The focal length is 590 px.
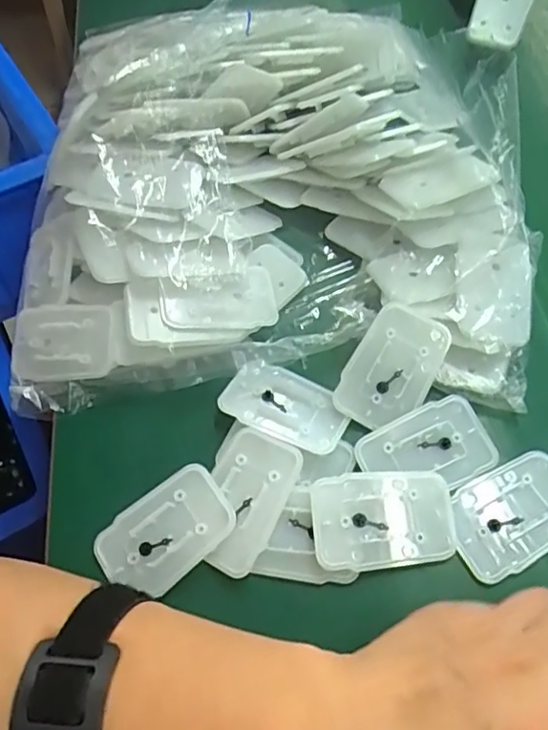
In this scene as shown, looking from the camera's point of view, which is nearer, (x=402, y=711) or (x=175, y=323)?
(x=402, y=711)

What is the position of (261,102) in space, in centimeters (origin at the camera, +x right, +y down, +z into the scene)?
(-0.8, -17.1, 38.2)

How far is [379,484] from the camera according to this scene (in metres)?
0.299

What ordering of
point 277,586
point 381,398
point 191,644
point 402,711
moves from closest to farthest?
point 402,711, point 191,644, point 277,586, point 381,398

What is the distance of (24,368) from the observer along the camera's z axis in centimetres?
34.5

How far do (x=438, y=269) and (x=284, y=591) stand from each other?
18.5 cm

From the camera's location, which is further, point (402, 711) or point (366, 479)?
point (366, 479)

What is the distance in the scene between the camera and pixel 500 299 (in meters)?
0.325

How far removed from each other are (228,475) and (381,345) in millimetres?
107

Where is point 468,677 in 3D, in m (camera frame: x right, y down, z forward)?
(0.071, 0.114, 0.219)

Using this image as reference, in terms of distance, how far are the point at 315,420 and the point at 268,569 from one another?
8.1cm

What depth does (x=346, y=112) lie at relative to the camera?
370mm

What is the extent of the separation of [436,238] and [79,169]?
226mm

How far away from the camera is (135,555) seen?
0.970 feet

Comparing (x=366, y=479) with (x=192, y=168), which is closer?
(x=366, y=479)

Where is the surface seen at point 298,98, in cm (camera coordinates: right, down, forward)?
(1.6, -17.0, 37.4)

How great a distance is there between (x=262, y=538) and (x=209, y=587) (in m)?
0.034

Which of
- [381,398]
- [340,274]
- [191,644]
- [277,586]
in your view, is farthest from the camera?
[340,274]

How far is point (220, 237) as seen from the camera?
345 millimetres

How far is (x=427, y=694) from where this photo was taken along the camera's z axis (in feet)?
0.707

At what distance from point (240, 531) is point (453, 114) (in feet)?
0.995

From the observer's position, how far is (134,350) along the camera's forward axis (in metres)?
0.330

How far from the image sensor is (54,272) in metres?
0.357
